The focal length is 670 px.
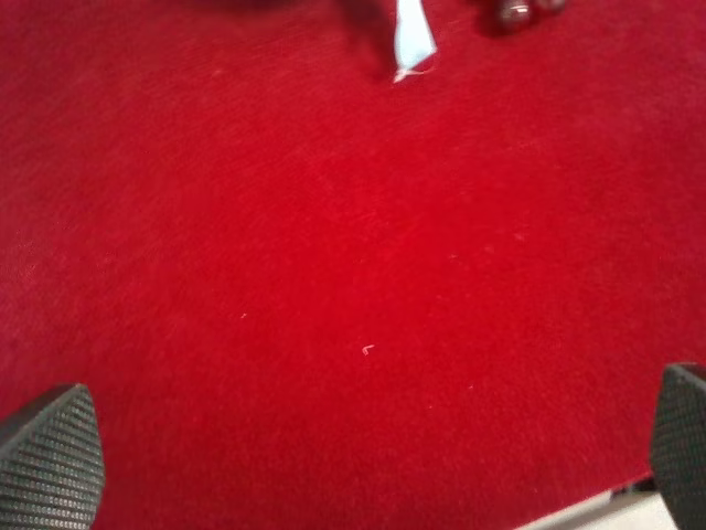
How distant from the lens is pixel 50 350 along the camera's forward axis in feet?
1.124

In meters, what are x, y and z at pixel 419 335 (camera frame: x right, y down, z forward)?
(0.033, 0.036, 0.353)

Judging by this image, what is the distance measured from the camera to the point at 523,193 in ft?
1.204

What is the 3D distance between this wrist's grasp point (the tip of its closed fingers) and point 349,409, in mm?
230

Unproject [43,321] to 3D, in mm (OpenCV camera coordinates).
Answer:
(-159, 28, 345)

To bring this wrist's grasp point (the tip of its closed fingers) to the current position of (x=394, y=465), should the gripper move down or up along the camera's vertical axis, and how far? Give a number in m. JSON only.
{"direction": "down", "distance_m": 0.073}

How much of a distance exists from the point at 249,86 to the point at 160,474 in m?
0.207

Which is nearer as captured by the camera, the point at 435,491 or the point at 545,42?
the point at 435,491

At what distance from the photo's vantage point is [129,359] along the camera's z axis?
34.4 centimetres

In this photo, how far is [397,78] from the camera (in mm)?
373

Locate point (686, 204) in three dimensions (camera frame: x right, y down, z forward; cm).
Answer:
(18.0, -3.4, 37.1)

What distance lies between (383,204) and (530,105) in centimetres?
10.0

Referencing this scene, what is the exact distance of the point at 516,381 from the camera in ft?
1.154

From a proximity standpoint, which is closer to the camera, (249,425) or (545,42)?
(249,425)

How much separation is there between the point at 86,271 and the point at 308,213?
4.64 inches

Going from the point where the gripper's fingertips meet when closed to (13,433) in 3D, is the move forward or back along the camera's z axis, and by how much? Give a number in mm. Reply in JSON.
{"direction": "back", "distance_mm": 23}

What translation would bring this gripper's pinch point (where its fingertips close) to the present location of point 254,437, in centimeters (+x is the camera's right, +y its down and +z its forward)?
(-5.5, 5.9, 22.1)

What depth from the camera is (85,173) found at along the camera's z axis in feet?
1.170

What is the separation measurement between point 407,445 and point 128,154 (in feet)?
0.693

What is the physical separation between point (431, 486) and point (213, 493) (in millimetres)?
109

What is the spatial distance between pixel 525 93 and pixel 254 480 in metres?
0.252

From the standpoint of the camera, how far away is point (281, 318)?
351 millimetres

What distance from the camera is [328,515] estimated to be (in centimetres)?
33.7

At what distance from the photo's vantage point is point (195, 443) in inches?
13.37
